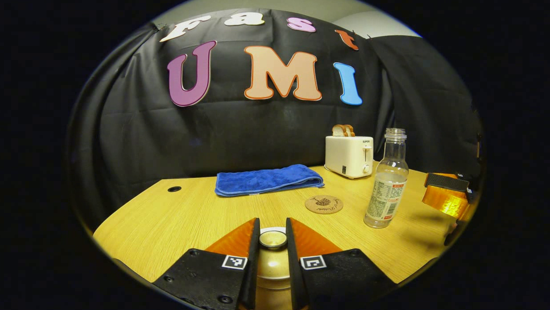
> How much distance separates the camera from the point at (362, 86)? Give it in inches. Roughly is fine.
22
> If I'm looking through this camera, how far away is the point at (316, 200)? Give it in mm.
319
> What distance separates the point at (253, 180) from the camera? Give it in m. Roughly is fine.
0.43
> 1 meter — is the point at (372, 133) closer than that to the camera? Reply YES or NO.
YES
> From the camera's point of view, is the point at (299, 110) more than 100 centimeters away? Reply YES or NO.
NO
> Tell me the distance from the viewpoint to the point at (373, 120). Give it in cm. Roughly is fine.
61
